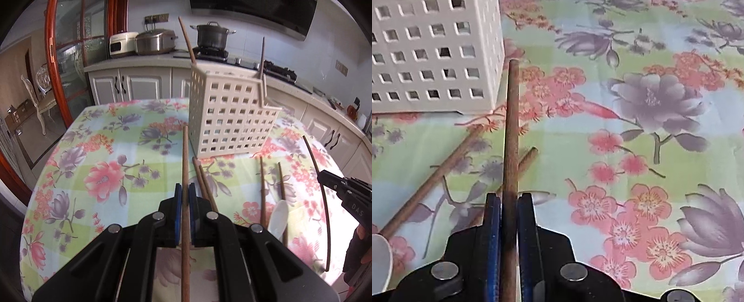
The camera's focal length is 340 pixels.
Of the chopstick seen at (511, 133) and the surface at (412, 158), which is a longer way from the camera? the surface at (412, 158)
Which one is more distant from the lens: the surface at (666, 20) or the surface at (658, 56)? the surface at (666, 20)
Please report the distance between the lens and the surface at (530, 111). approximately 26.2 cm
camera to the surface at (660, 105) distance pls approximately 26.5 cm
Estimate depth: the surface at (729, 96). approximately 27.2 cm
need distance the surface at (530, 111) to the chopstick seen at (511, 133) approximately 9.7 cm
